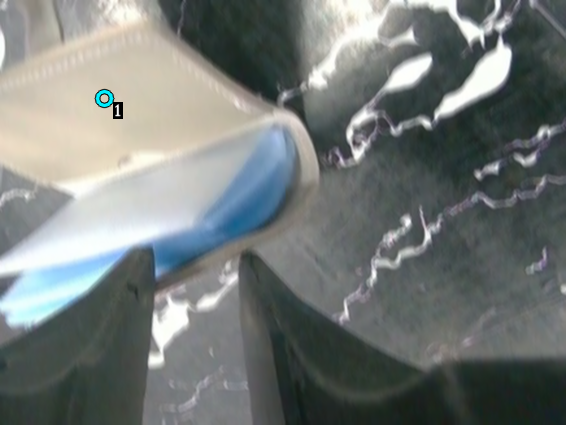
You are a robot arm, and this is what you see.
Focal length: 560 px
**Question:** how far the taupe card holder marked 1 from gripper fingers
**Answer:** Around 5.2 centimeters

